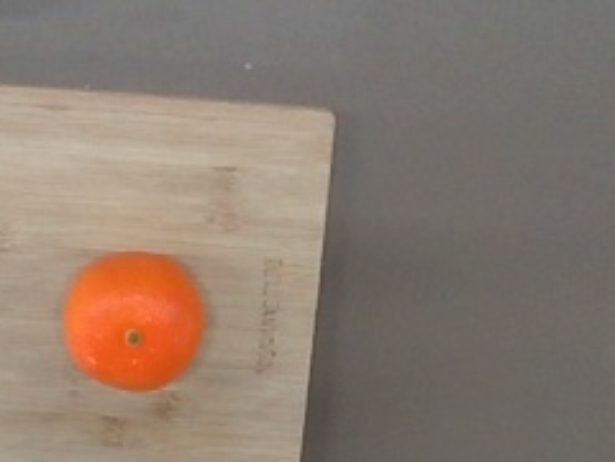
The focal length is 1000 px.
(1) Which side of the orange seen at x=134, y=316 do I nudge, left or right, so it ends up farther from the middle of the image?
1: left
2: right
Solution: 2
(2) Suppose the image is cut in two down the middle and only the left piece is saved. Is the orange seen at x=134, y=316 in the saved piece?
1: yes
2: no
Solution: 1
